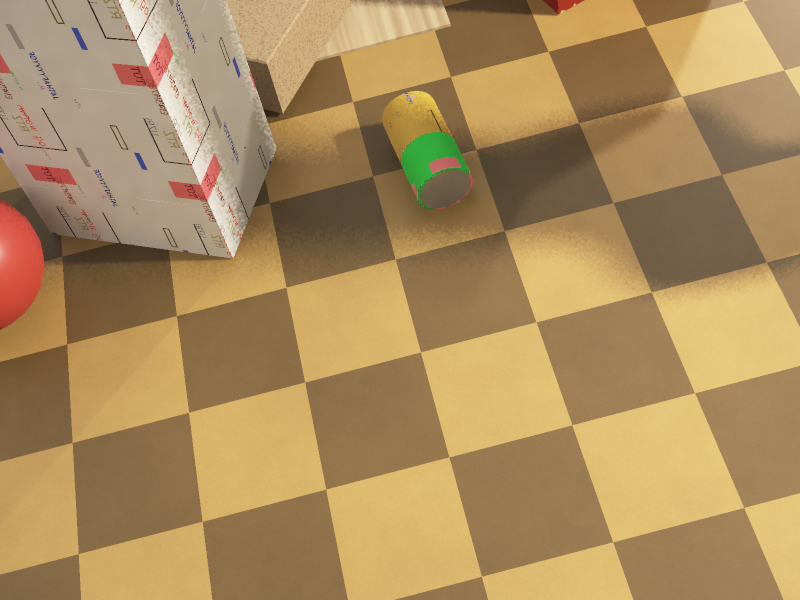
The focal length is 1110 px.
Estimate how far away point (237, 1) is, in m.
0.535
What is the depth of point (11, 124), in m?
0.449
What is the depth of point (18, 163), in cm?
47.2
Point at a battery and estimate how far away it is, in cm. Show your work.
Pixel: (427, 150)
Edges: (399, 96), (453, 204)
Apparent span = √((453 - 399)² + (204 - 96)²) = 121 px
Physical span ≈ 5.5 cm
Depth = focal length × physical span / apparent span = 1110 × 5.5 / 121 = 50.5 cm
